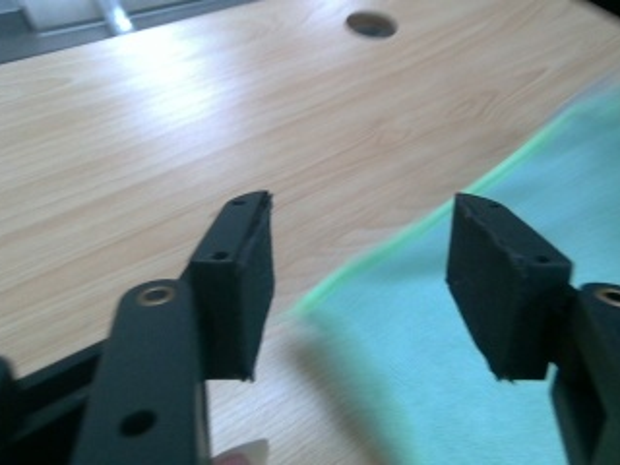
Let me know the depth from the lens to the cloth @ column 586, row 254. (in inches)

roughly 9.8 inches

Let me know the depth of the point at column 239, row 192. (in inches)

roughly 10.4 inches

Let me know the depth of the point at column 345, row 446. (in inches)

roughly 7.2 inches

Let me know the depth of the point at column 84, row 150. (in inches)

roughly 11.0 inches

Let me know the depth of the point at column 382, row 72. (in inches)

roughly 13.7 inches

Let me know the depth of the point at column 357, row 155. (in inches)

roughly 11.3 inches

